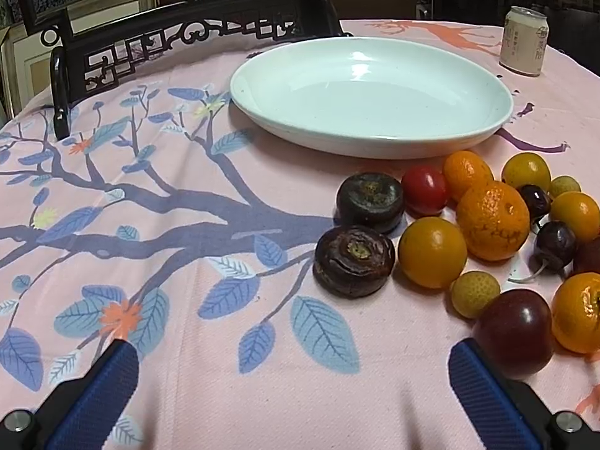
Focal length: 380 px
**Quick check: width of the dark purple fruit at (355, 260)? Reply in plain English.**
My estimate is 4 cm.

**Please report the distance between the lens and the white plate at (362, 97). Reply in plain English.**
I'd estimate 34 cm.

